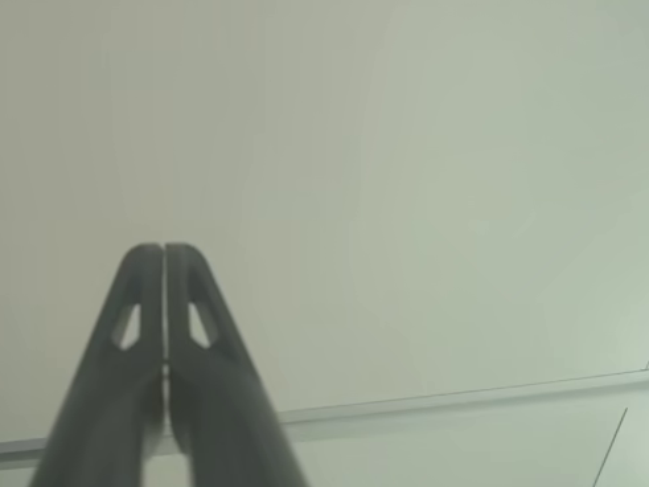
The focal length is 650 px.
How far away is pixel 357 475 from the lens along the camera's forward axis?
3.550 ft

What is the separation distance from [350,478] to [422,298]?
37.2 cm

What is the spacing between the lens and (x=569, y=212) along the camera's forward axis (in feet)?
2.821

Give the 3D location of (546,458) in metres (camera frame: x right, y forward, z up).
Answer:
(0.352, 1.159, -0.349)

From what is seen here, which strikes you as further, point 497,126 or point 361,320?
point 361,320

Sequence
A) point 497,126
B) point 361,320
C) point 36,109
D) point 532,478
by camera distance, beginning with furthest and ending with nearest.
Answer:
1. point 532,478
2. point 361,320
3. point 497,126
4. point 36,109

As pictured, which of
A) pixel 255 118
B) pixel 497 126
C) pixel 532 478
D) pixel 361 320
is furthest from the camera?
pixel 532 478

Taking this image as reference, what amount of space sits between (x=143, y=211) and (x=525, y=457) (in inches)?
30.59

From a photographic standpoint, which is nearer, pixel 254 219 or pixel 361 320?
pixel 254 219

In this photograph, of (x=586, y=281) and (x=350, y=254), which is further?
(x=586, y=281)

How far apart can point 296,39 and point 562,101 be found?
0.309m

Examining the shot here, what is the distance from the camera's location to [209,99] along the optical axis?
64.3 cm

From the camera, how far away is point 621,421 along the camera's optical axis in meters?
1.126

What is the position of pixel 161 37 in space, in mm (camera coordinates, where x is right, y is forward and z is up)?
(-151, 590, 195)

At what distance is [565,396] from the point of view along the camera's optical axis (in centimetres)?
107.2

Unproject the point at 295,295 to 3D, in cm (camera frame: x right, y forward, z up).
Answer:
(-3.7, 83.3, -6.6)

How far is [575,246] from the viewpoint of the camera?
2.946 ft

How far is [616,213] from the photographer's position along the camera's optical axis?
0.878m

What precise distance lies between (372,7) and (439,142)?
18.0 cm

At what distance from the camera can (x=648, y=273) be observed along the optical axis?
0.955 m

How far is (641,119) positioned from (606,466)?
0.646m

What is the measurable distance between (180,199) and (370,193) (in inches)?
8.58

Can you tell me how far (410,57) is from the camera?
67.8 cm
